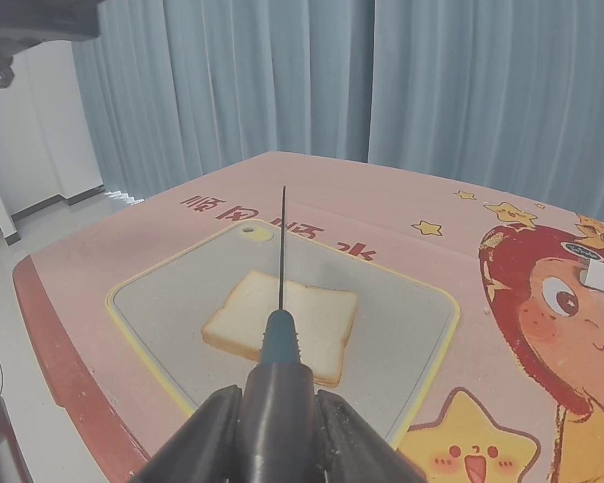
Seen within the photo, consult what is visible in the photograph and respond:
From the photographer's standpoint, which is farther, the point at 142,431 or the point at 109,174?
the point at 109,174

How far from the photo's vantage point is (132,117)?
1834 millimetres

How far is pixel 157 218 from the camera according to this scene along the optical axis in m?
0.370

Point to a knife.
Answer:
(280, 341)

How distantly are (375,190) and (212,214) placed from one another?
0.819ft

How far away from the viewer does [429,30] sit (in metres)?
0.739

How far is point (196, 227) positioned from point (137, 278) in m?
0.110

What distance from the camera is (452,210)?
37.6 centimetres

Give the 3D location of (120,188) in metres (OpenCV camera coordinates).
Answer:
(-1.827, -0.550, 2.491)

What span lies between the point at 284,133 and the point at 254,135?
19.5cm

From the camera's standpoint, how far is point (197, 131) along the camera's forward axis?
1527 millimetres

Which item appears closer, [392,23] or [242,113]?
[392,23]

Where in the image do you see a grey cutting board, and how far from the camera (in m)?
(399, 320), 0.204 m

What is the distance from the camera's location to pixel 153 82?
1.535m

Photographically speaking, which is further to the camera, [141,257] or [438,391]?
[141,257]

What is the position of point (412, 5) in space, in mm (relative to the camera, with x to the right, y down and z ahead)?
(370, -763, 726)

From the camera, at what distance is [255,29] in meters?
1.072

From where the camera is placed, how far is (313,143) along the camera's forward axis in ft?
3.786

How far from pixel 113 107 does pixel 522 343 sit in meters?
2.753
